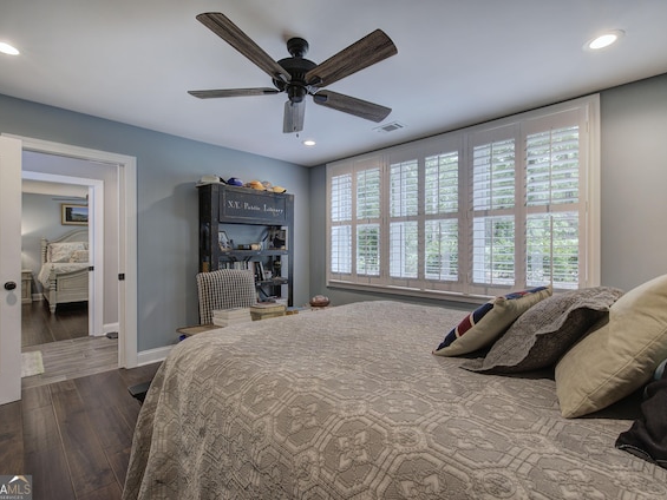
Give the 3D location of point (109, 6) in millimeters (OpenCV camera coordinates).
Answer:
(-1209, -1315, 1796)

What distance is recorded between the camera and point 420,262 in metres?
3.87

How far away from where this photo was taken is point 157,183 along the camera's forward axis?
372cm

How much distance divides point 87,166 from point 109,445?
4.14 m

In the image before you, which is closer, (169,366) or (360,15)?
(169,366)

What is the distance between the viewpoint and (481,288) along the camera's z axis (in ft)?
11.0

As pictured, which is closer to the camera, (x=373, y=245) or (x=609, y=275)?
(x=609, y=275)

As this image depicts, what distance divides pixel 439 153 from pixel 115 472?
3806mm

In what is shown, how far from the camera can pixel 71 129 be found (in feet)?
10.4

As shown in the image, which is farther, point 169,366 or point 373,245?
point 373,245

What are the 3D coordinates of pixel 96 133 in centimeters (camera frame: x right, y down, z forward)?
(-236, -116, 332)

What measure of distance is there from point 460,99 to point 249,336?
2642 mm

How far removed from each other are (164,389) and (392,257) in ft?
10.2

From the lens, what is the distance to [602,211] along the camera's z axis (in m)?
2.69

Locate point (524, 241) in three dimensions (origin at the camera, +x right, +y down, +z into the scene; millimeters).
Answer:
(1774, -82, 3064)

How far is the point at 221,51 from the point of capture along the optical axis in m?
2.21

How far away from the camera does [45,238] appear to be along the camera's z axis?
762 centimetres

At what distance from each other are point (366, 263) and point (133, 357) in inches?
114

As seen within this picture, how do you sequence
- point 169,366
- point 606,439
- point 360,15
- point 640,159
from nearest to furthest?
1. point 606,439
2. point 169,366
3. point 360,15
4. point 640,159

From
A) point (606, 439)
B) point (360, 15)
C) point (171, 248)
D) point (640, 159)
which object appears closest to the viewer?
point (606, 439)

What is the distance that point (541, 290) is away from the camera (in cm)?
139

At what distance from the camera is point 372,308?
2.40 metres

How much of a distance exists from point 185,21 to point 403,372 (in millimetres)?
2193
